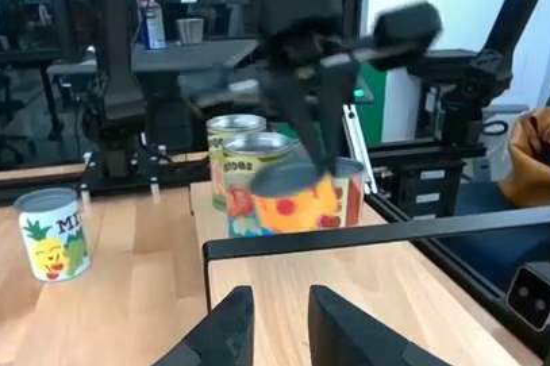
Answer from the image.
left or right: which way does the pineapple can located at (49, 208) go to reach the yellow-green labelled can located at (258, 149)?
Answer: Right.
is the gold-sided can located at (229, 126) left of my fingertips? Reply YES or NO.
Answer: YES.
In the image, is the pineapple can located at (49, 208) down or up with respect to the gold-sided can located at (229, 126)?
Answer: Down.
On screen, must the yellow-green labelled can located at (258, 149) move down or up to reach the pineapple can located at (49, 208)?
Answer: Down.
